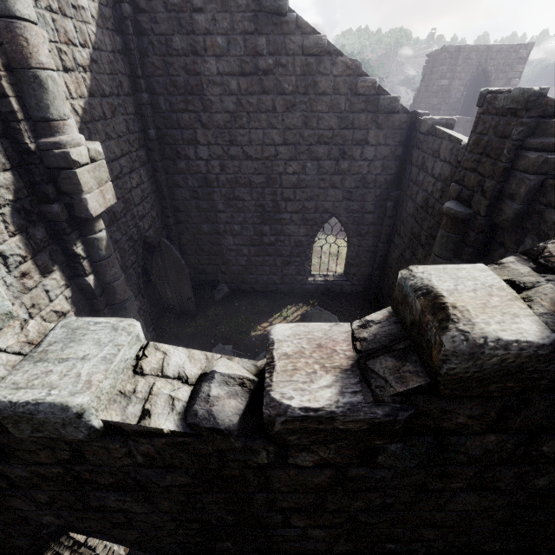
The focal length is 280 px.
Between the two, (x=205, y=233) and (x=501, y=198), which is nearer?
(x=501, y=198)

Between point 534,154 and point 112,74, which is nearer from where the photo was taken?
point 534,154

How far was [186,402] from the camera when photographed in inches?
84.7

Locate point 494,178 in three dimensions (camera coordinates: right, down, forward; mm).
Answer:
(3920, -1792, 5008)

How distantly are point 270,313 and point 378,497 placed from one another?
9.14 m

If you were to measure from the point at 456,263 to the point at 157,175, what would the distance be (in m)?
9.49

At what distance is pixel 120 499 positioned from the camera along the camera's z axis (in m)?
2.62

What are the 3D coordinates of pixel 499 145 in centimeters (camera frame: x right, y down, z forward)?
(392, -233, 489)

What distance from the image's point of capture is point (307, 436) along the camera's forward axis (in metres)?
1.91

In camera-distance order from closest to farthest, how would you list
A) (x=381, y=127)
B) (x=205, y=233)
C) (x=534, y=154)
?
(x=534, y=154) → (x=381, y=127) → (x=205, y=233)

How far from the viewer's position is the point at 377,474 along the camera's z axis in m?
2.32

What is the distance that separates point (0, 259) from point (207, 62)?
7.56 meters

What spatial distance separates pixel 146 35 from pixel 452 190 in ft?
30.7

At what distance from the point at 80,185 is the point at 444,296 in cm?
615

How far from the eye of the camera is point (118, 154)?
768 centimetres

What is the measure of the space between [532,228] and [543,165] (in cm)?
99

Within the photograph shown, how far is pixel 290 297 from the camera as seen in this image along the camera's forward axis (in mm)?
12516

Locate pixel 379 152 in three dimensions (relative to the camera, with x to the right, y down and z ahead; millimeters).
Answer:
(3485, -4286, 9492)

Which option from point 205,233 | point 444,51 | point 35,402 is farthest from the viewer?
point 444,51

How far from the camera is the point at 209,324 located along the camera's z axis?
1093 centimetres

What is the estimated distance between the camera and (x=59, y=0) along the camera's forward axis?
5.66m

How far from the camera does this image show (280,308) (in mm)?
11672

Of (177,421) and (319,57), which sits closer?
(177,421)
